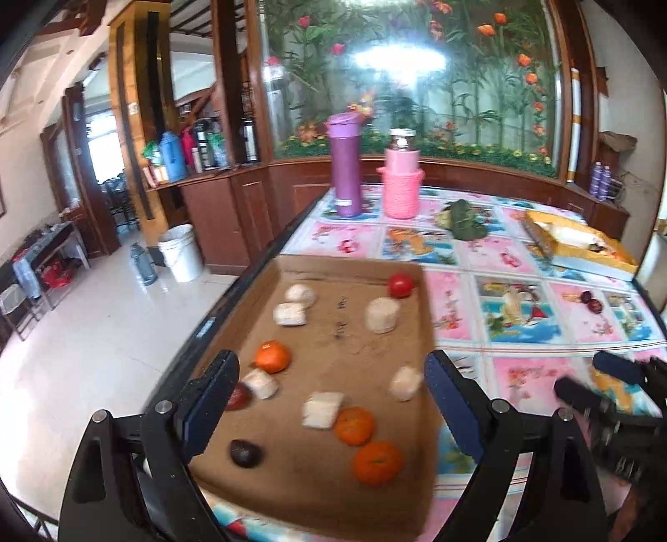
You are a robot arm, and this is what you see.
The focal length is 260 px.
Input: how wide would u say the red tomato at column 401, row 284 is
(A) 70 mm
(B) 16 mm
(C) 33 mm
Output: C
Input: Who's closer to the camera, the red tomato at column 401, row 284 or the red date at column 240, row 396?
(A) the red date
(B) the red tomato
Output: A
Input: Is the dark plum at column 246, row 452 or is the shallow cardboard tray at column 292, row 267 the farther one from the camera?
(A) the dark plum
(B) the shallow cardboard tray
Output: B
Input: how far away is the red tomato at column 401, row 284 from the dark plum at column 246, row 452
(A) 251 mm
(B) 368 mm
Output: A
